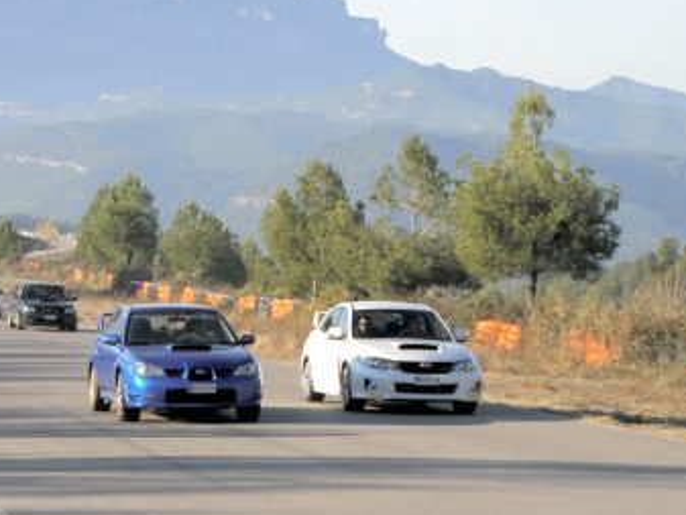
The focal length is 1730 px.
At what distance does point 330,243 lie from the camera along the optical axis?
79452mm

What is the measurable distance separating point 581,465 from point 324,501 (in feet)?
13.5

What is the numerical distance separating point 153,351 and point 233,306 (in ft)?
113

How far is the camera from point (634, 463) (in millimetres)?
17013

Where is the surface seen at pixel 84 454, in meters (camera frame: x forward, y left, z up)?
(16.42, 2.46, -1.88)

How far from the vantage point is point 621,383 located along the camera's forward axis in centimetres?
2979

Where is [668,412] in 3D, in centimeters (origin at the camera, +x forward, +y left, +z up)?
(2463, -460, -218)

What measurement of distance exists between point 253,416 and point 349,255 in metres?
53.3

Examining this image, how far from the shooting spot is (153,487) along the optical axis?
14.0 m

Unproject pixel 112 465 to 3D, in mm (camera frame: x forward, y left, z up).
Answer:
(15565, 2071, -1870)

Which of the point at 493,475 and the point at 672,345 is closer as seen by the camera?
the point at 493,475

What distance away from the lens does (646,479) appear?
50.9 feet

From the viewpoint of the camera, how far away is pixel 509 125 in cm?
5307

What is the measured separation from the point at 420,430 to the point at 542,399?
622 centimetres

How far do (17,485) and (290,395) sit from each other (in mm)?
11353

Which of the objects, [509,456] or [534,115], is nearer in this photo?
[509,456]

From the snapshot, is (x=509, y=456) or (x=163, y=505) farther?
(x=509, y=456)

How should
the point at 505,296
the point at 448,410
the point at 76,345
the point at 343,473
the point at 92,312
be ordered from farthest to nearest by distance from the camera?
the point at 92,312
the point at 505,296
the point at 76,345
the point at 448,410
the point at 343,473

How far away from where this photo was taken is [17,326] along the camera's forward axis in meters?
48.7

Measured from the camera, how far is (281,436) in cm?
1877

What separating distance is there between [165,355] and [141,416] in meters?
1.37

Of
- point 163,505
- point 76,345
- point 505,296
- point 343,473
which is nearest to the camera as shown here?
point 163,505

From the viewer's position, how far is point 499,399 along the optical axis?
84.0 feet
